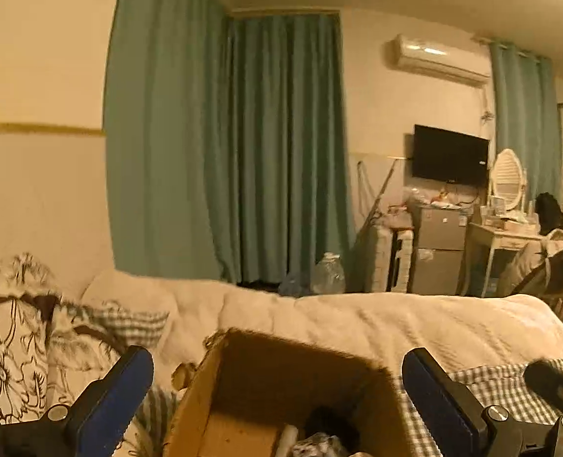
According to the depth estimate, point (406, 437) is 0.2 meters from the camera.
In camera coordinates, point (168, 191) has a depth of 1.4 meters.
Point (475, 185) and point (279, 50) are 2.0 meters apart.
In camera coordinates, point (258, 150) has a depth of 2.4 meters.
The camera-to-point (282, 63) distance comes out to 2.3 meters.
